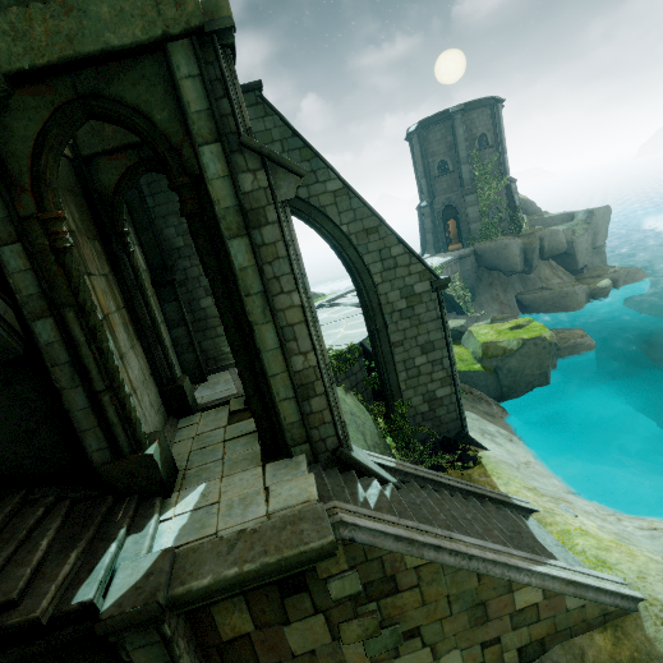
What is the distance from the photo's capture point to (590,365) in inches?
855

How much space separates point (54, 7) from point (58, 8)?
0.05 m

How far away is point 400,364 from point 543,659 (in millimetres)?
7129

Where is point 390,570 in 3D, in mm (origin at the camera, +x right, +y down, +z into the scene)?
(854, 3547, 5983)

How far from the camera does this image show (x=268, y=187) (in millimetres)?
6787

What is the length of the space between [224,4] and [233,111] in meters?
1.52

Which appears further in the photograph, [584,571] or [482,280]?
[482,280]

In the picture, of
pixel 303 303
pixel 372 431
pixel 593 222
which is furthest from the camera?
pixel 593 222

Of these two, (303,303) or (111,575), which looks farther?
(303,303)

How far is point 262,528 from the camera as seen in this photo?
5.73m

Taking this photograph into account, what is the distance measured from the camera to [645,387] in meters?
22.6

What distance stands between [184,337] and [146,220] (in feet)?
13.8

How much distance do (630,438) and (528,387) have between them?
3.78 meters

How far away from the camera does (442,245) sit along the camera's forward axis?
110 ft

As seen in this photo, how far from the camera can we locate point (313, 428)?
7694mm

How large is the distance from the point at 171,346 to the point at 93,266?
5476mm

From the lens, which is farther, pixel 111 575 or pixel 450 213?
pixel 450 213

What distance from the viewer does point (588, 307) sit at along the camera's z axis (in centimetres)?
2887

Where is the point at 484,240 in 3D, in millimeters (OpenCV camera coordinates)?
(11027, -6541, 31071)

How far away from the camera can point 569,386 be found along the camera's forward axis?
2030 centimetres

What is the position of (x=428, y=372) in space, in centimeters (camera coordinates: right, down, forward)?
(286, 124, 1244)

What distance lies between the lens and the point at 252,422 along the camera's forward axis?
9602mm

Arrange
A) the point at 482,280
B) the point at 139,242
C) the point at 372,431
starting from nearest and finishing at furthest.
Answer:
the point at 372,431 < the point at 139,242 < the point at 482,280
